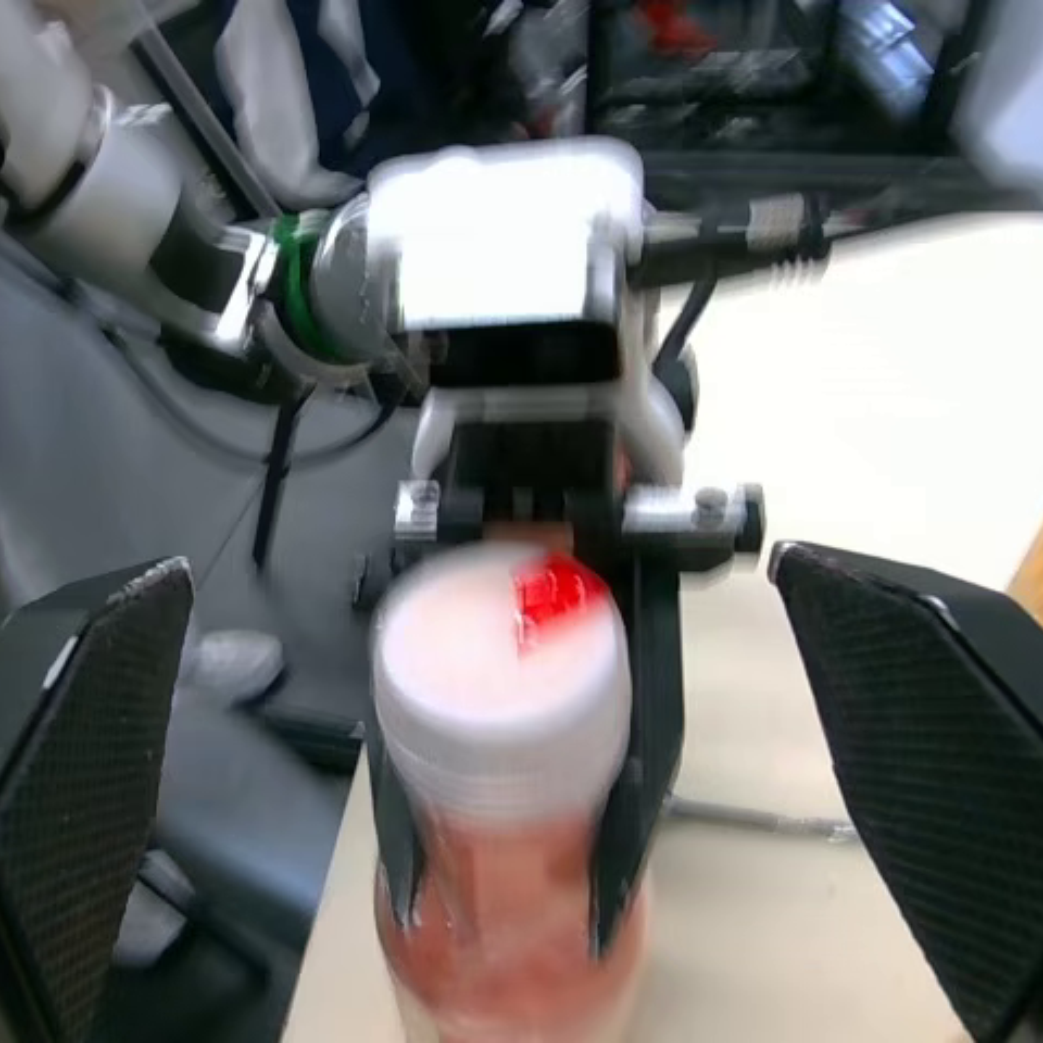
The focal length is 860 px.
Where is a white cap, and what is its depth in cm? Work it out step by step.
Pixel: (503, 733)
Endpoints: (374, 683), (629, 683)
Apparent span = 629 - 374 = 255 px
Real span ≈ 4.0 cm
Depth = focal length · real span / apparent span = 860 · 4.0 / 255 = 13.5 cm
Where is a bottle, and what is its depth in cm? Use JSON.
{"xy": [503, 679], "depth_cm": 12.7}
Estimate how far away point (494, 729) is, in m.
0.123
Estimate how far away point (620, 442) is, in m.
0.194
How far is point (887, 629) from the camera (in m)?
0.080
